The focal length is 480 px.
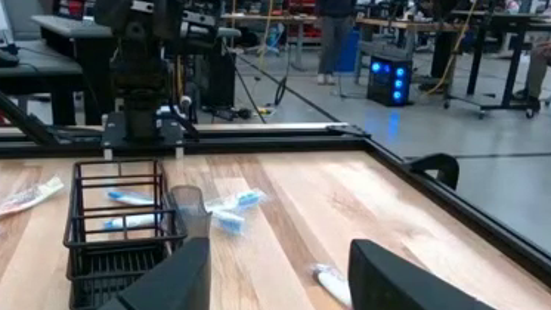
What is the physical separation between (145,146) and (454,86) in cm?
536.7

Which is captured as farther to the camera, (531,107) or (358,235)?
(531,107)

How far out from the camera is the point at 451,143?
3.980 metres

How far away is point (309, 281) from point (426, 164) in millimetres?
330

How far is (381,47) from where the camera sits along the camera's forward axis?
537.4 centimetres

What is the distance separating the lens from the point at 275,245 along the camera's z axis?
0.489m

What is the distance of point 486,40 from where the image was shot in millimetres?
5322

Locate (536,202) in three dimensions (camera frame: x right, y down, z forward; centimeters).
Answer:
(153.1, 28.6, 293.4)

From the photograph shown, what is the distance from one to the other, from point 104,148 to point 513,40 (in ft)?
16.358

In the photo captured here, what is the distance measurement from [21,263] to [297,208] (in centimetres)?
30.9

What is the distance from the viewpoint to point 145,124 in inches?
28.46

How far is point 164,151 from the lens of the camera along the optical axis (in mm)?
723

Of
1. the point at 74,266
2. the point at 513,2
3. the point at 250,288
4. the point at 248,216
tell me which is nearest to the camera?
the point at 74,266

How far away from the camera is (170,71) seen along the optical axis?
0.701 meters

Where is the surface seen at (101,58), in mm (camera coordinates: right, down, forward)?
(-417, -231, 1120)

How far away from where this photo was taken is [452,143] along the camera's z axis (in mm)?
3983

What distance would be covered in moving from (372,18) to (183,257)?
213.06 inches

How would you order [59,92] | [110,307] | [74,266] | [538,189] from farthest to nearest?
[538,189] → [59,92] → [74,266] → [110,307]

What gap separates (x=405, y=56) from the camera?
5.160 meters

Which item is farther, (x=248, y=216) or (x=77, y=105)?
(x=77, y=105)

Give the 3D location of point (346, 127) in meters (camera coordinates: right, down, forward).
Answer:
(0.126, -0.048, 0.881)

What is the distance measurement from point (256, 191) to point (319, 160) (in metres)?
0.204

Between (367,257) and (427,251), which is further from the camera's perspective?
(427,251)
